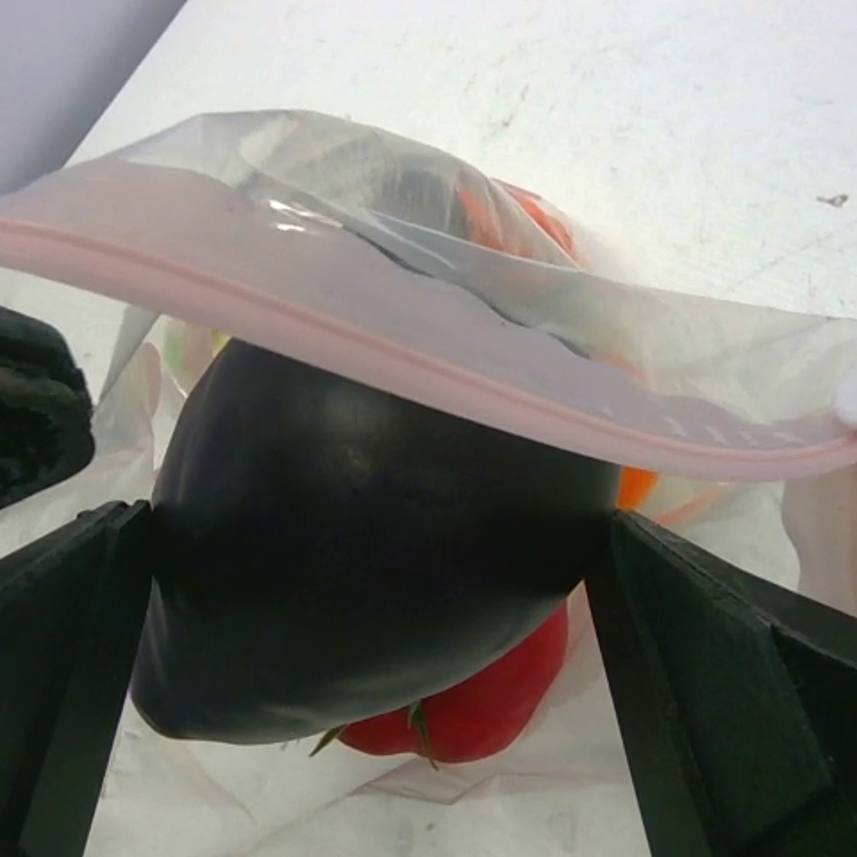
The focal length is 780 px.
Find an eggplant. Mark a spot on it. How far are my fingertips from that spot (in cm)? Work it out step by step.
Where the fingertips would meet: at (367, 522), depth ≈ 14.9 cm
Eggplant: at (381, 531), depth ≈ 11.5 cm
Forward = object depth - fingertip depth = 11.5 - 14.9 = -3.4 cm
Right of the fingertips ≈ 0.3 cm
Down from the fingertips ≈ -0.3 cm
Distance = sqrt(forward^2 + right^2 + down^2) = sqrt((-3.4)^2 + 0.3^2 + (-0.3)^2) = 3.4 cm
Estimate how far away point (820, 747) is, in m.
0.07
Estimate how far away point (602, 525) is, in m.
0.14
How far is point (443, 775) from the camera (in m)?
0.29
